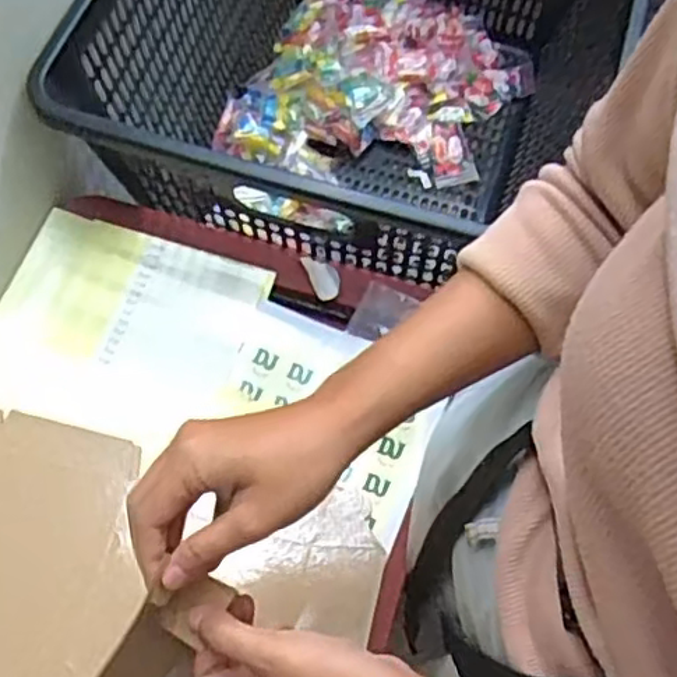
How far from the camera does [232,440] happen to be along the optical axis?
37.7 centimetres

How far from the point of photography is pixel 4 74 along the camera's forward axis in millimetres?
599

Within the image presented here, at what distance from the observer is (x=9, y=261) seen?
0.657m

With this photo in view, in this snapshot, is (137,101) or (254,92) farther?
(254,92)

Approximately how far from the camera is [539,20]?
3.391ft

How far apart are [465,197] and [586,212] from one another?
0.573m

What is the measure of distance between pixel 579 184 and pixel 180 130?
542 mm

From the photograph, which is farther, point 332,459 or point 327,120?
point 327,120

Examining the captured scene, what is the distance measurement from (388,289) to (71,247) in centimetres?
27.3

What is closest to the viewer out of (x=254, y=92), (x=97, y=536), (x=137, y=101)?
(x=97, y=536)

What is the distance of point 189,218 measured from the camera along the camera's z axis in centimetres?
69.0

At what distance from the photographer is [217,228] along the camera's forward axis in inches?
27.30

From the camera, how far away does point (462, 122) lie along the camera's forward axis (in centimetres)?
99.5

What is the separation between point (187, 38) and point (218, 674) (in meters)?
0.639

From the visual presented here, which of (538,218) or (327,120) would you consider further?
(327,120)

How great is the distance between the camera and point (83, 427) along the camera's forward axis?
2.029 feet

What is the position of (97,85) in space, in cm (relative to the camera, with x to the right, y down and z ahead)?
(-20.5, -21.5, 67.0)

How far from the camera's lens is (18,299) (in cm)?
65.5

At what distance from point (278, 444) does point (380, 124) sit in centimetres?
67.1

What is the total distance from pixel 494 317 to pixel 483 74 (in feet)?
2.373

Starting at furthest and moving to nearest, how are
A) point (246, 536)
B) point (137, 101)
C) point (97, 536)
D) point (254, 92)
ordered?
point (254, 92)
point (137, 101)
point (97, 536)
point (246, 536)

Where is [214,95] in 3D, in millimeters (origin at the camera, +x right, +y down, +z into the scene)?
(-142, -278, 902)

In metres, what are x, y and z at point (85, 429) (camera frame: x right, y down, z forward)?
(-0.196, 0.070, 0.618)
